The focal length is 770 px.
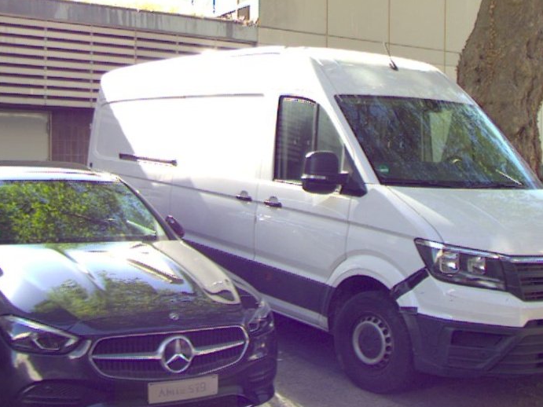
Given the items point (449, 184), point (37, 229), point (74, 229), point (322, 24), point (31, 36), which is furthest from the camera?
point (322, 24)

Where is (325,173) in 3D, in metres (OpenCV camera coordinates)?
(0.39, -0.22, 5.79)

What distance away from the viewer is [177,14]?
13.4m

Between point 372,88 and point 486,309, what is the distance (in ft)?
6.75

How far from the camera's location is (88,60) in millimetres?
13966

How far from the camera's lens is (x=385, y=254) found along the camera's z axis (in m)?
5.43

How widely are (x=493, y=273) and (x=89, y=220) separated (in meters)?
3.28

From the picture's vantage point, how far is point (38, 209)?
23.9 ft

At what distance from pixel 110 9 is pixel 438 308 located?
9.28 metres

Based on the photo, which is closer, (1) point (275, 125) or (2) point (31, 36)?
(1) point (275, 125)

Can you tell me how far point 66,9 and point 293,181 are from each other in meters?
7.41

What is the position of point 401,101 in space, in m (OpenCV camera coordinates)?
(1.03, -0.79, 6.34)

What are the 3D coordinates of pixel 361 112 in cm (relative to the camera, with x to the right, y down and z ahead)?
(68, -68, 609)

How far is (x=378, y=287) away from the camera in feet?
18.5

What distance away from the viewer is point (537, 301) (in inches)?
203

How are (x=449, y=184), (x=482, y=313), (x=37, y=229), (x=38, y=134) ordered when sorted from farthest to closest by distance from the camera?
(x=38, y=134)
(x=37, y=229)
(x=449, y=184)
(x=482, y=313)

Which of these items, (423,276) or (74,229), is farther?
(74,229)

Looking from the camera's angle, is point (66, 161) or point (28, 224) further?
point (66, 161)

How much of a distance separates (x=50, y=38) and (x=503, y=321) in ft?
30.3

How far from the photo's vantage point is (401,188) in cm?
550

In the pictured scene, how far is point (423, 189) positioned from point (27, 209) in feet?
12.4

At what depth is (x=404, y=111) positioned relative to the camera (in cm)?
755

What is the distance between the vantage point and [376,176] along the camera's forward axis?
223 inches
